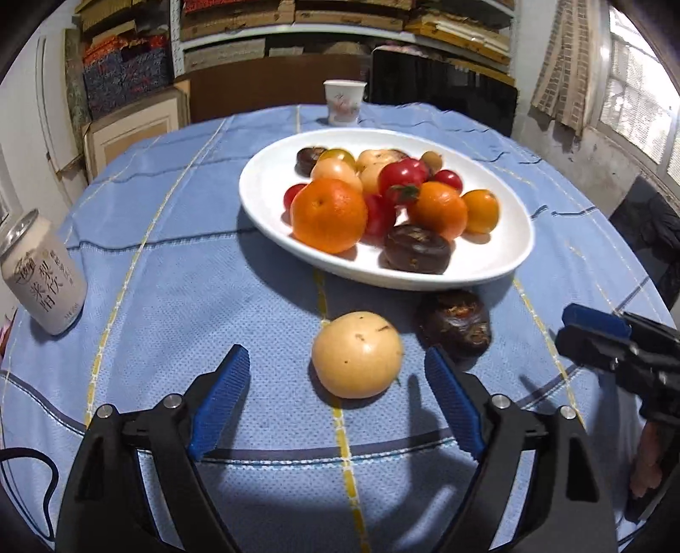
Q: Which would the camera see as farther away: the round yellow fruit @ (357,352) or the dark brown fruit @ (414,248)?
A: dark brown fruit
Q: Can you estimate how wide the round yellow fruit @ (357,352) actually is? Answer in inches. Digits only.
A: 1.6
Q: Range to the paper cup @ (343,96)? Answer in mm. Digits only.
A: 359
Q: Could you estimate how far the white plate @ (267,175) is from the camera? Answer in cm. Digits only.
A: 21.5
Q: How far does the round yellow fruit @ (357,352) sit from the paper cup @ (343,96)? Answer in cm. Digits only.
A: 42.2
